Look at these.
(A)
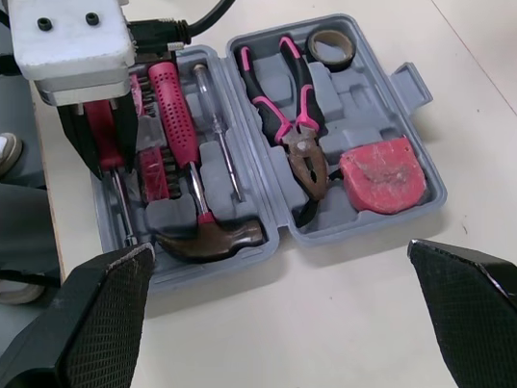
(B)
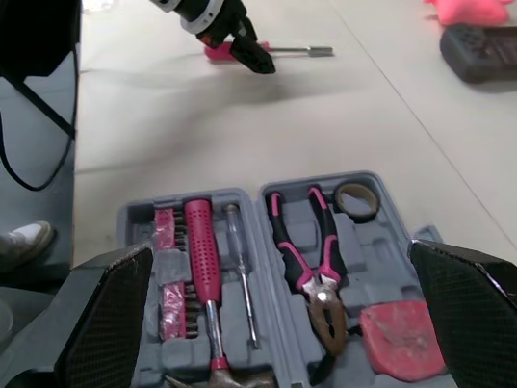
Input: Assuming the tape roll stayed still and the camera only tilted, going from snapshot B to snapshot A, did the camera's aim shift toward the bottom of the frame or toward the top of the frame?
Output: toward the bottom of the frame
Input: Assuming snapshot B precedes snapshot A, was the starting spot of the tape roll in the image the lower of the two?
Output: yes
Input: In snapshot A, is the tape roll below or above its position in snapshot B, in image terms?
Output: above
